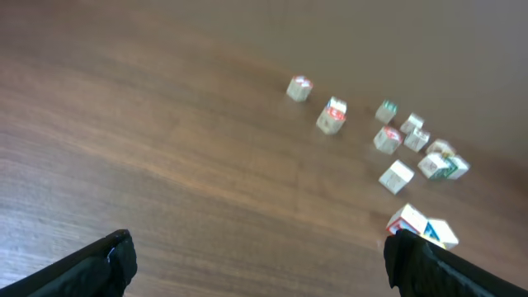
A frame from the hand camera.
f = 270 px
Q: To sit in the horizontal centre of the image, should the block at (398, 174) move right or left?
A: left
Q: Is the 0.6 in finger gap wide enough to fit the block at (398, 174)?
A: No
Q: is a 0.7 in opening between the fingers wide enough for the cube at (388, 139)?
A: No
Q: To place the cube at (388, 139) at the horizontal centre of the image, should we move it left or right?
A: left
